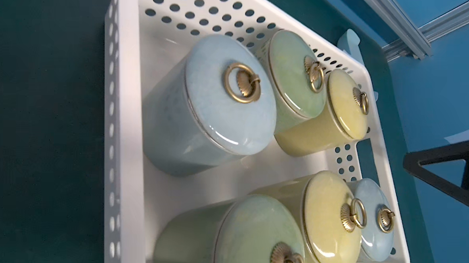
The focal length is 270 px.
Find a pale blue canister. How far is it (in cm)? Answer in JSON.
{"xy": [208, 108], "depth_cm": 15.0}
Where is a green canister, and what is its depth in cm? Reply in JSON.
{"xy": [229, 262], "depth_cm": 13.7}
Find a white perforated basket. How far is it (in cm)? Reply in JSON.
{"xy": [182, 0], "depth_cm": 21.3}
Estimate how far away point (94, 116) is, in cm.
19.2
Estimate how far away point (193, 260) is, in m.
0.151
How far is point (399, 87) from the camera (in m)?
0.735
